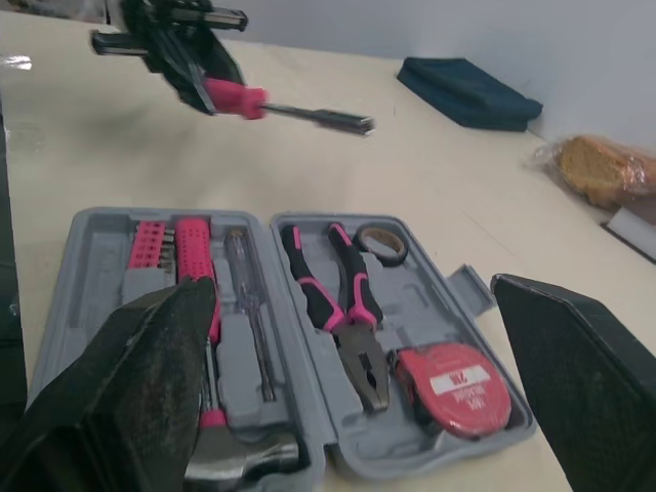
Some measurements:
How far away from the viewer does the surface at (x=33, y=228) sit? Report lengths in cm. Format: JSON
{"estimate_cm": 26.8}
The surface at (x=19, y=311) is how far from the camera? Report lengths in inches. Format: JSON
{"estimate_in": 8.8}
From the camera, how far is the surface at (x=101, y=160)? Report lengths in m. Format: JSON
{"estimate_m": 0.349}
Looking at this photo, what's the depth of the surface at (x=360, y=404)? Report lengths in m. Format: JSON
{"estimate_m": 0.211}
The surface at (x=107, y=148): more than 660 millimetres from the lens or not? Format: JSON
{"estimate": false}
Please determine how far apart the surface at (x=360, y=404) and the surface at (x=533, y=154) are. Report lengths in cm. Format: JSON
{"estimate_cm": 63.8}
